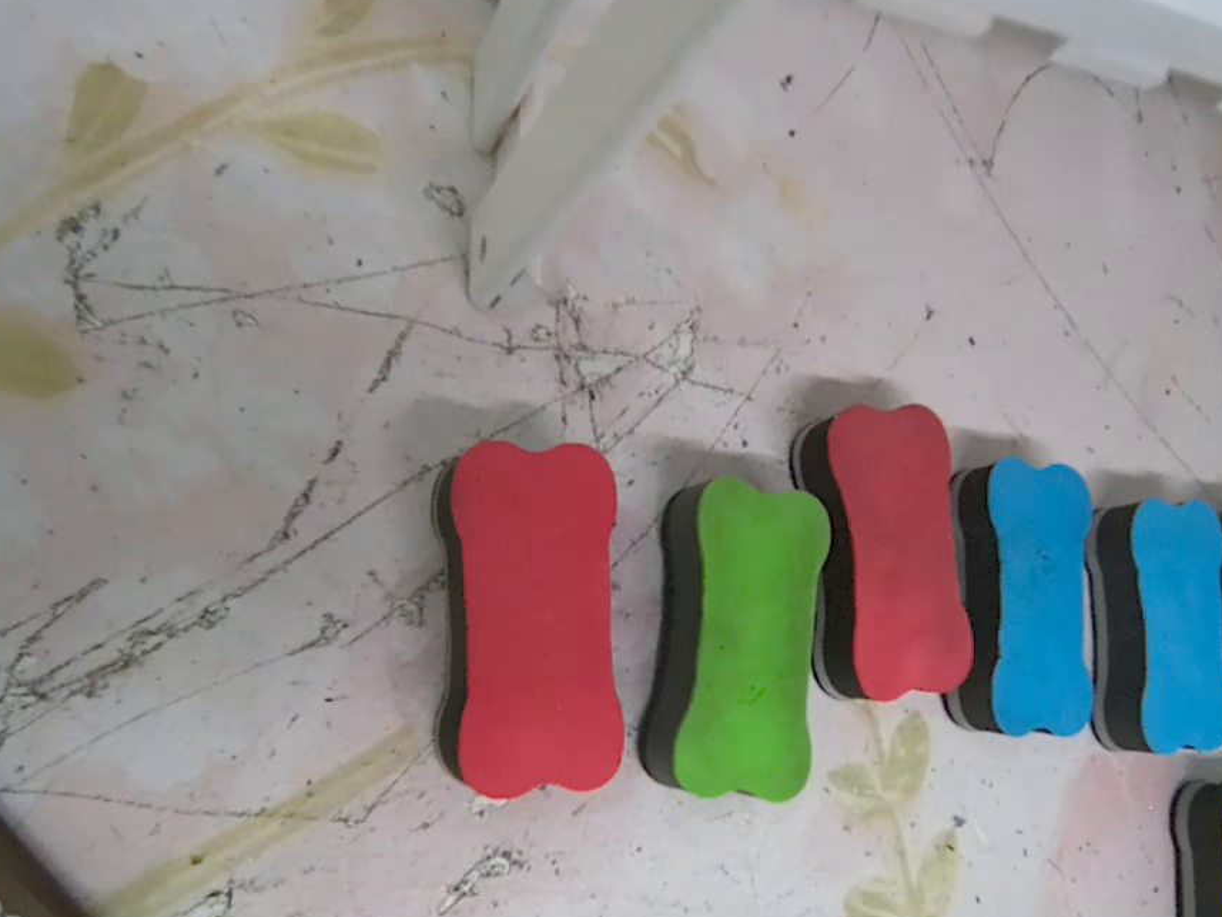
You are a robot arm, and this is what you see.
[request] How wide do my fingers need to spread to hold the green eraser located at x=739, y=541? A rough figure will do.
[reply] About 4cm across.
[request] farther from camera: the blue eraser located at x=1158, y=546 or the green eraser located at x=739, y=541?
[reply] The blue eraser sits farther back.
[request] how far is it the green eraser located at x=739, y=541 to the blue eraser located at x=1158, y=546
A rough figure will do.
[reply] Estimated: 14cm.
